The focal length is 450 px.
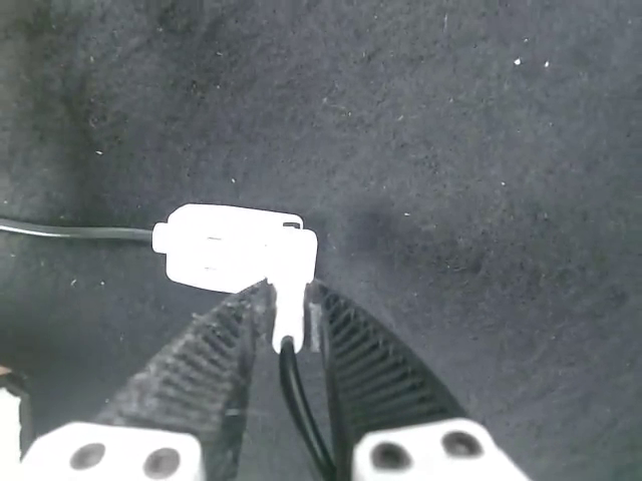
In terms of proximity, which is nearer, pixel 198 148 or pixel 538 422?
pixel 198 148

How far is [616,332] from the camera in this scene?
7.40 inches

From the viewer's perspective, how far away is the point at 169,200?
0.18 metres

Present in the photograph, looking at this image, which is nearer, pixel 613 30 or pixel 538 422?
pixel 613 30

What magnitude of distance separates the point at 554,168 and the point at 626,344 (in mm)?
83

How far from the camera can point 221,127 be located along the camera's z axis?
0.559 feet

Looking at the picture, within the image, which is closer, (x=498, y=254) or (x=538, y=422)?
(x=498, y=254)

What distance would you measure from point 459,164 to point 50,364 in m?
0.20

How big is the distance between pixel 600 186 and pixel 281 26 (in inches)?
5.15

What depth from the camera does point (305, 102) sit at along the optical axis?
0.17 m

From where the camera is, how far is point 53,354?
7.99 inches

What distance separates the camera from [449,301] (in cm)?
18.7

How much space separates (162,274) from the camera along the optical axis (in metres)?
0.19

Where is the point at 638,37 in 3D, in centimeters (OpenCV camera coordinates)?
(11.1, -6.7, 15.5)

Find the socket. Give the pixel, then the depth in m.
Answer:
(233, 247), 0.164 m

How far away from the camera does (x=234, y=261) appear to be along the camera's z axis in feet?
0.54

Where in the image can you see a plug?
(290,322)

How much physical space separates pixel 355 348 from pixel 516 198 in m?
0.10

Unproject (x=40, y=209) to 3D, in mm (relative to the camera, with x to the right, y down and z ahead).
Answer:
(-110, -10, 183)
